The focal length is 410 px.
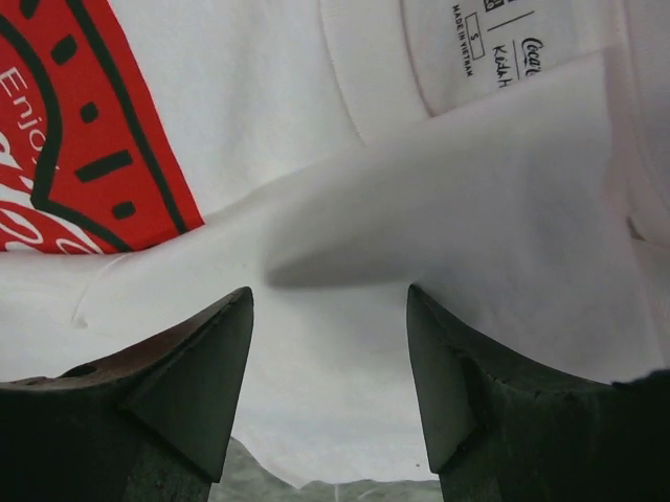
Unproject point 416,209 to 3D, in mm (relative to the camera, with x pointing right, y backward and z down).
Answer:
(24, -136, -13)

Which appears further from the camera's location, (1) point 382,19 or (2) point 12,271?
(2) point 12,271

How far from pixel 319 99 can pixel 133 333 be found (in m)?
0.16

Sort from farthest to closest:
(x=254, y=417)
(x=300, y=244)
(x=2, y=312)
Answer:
(x=2, y=312), (x=254, y=417), (x=300, y=244)

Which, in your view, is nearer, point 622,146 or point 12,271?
point 622,146

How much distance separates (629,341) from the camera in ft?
0.43

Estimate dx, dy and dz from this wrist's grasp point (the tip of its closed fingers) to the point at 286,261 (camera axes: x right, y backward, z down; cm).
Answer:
(-1.7, -1.3, -1.3)

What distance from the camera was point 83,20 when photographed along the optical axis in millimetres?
144

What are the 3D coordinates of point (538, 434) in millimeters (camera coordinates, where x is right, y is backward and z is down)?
(24, -51, 23)

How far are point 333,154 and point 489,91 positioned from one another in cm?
5.1

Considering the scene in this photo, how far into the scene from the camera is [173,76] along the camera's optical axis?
0.14m

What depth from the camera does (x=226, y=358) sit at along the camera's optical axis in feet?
0.38

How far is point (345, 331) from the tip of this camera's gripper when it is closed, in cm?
2.4

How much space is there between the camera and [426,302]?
0.13 metres

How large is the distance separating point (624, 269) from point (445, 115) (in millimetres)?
71

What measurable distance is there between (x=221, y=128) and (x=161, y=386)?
9.8 cm

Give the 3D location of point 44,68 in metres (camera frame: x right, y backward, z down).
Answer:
(-0.117, -0.159, -0.071)

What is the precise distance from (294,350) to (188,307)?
5.5 cm

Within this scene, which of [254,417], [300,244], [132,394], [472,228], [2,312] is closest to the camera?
[132,394]

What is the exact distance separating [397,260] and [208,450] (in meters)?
0.08

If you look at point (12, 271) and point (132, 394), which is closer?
point (132, 394)

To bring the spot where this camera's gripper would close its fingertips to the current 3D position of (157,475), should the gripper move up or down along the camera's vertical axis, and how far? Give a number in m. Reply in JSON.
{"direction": "down", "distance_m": 0.024}

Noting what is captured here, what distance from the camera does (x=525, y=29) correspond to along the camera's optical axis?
10.5 cm

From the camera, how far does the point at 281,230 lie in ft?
0.51

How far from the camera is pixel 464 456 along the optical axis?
0.258 ft

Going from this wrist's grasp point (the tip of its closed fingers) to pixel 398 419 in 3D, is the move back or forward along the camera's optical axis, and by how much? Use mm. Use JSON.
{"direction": "forward", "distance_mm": 30}

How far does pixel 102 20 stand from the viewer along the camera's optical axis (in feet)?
0.47
